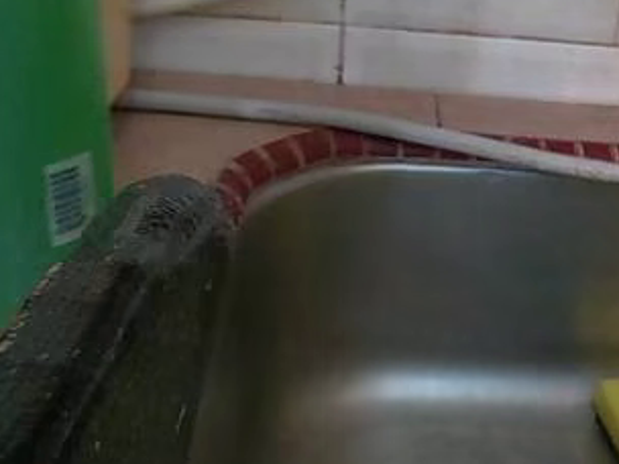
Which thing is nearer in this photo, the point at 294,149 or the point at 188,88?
the point at 294,149

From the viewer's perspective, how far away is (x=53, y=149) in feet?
0.791

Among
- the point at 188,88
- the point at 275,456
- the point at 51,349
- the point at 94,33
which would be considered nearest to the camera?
the point at 51,349

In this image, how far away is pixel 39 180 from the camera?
24.3cm

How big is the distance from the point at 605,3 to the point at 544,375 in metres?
0.218

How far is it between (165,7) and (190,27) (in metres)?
0.018

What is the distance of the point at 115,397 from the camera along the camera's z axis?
0.230 ft

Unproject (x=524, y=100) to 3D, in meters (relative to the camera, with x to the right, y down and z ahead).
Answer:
(0.128, -0.079, 0.477)

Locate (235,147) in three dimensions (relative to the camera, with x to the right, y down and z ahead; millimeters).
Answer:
(-35, -42, 404)

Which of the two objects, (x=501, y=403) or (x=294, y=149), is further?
(x=501, y=403)

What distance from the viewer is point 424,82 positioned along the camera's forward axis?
1.575 ft

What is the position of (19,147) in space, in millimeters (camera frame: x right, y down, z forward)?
(-79, -24, 236)

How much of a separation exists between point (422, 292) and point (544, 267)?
0.067 metres

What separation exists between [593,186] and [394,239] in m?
0.107

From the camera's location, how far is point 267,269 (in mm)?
382

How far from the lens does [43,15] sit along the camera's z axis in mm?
224

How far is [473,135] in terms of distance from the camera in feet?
1.351

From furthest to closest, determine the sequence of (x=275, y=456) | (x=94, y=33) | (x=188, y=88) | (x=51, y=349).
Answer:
(x=188, y=88)
(x=275, y=456)
(x=94, y=33)
(x=51, y=349)

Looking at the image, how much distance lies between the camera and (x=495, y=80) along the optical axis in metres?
0.476

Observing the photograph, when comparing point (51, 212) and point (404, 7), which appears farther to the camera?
point (404, 7)

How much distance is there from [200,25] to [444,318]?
21.6 cm

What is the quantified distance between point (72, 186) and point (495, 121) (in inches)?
10.59

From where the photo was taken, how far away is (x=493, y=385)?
1.523 ft
